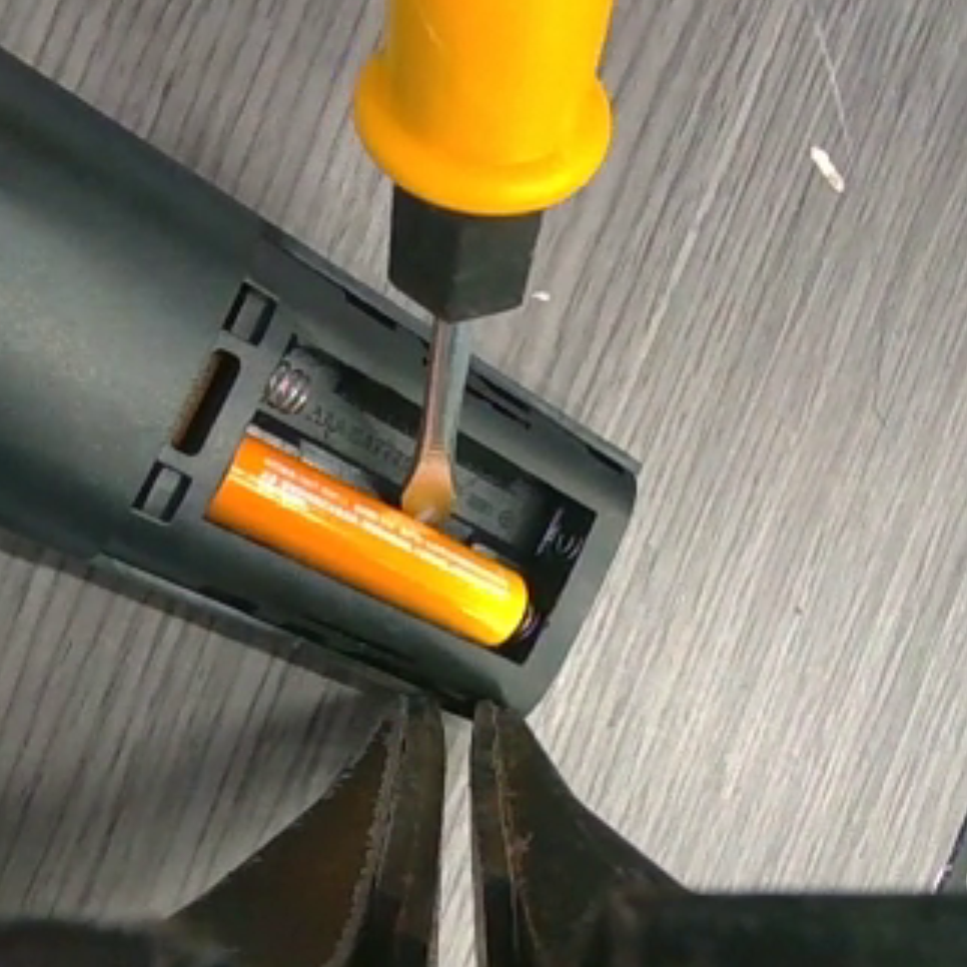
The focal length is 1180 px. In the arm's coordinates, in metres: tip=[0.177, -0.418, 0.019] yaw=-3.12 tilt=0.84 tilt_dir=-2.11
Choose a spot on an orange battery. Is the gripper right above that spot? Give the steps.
Orange battery: pixel (277, 503)
Where the gripper would land: (427, 708)
Error right in the image ≈ -0.025 m
Error up in the image ≈ 0.031 m
Image right, in the arm's axes = (cos(yaw), sin(yaw)) = (cos(-3.12), sin(-3.12)) = (-1.000, -0.022)
Image up, in the arm's axes = (-sin(yaw), cos(yaw)) = (0.022, -1.000)
Move = error right × image right + error up × image up = -0.025 × (-1.000, -0.022) + 0.031 × (0.022, -1.000) = (0.026, -0.030) m
Goal = tip + move = (0.177, -0.418) + (0.026, -0.030) = (0.203, -0.448) m
Length of the move = √(0.026² + (-0.030)²) = 0.040 m
Lined up (within 0.02 m)? 0.040 ≥ 0.02, so no
